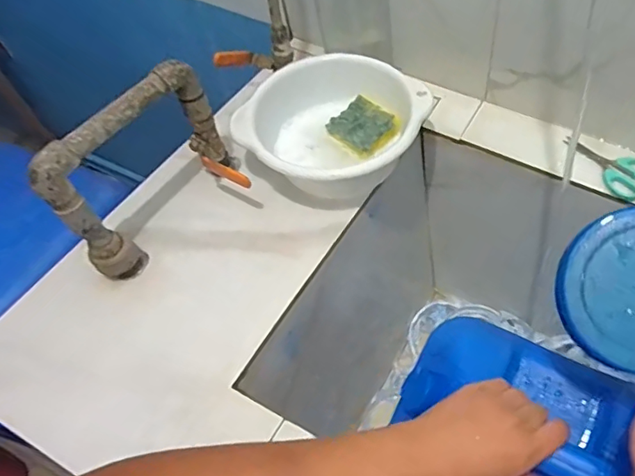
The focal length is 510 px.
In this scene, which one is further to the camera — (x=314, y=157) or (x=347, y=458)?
(x=314, y=157)

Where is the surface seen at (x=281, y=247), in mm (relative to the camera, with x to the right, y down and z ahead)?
(-38, 11, 624)

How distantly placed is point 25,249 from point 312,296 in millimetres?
428

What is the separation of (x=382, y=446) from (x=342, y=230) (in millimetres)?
312

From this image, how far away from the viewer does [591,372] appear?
0.417 meters

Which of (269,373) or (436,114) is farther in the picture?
(436,114)

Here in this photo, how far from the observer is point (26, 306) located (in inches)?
24.55

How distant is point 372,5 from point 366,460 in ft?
1.832

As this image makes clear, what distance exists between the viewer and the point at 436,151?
2.342 ft

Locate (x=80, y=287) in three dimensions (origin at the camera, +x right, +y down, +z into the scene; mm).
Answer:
(-254, 56, 622)

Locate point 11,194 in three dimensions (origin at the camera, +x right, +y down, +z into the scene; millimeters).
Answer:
(-439, -63, 854)

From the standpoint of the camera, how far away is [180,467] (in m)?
0.353

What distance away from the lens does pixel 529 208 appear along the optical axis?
727 millimetres

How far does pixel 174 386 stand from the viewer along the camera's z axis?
1.795ft

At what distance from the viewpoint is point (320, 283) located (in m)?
0.614

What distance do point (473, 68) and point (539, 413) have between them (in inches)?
19.01

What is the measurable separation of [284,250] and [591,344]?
1.214 feet

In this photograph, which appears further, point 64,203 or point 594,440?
point 64,203

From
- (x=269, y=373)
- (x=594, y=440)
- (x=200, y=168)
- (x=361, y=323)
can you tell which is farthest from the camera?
(x=361, y=323)

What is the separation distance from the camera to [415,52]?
27.77 inches

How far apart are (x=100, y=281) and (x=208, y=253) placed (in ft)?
0.386

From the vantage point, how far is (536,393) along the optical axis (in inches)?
16.86

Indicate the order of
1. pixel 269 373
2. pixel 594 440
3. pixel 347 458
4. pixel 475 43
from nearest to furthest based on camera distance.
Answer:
pixel 347 458 < pixel 594 440 < pixel 269 373 < pixel 475 43
